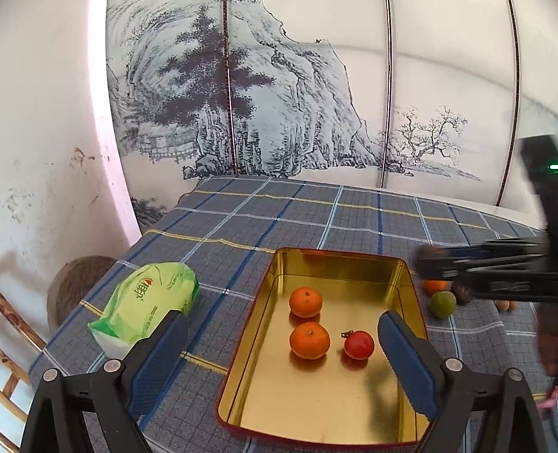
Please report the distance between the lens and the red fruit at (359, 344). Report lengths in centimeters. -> 22 centimeters.
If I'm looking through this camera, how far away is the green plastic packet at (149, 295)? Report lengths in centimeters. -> 24 centimeters.
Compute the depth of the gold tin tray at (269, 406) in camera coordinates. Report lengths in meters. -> 0.19 meters.
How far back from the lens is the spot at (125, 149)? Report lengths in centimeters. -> 81 centimeters.
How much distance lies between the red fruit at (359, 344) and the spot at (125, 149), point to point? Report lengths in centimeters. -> 100 centimeters.
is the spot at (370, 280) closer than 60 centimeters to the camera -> Yes.
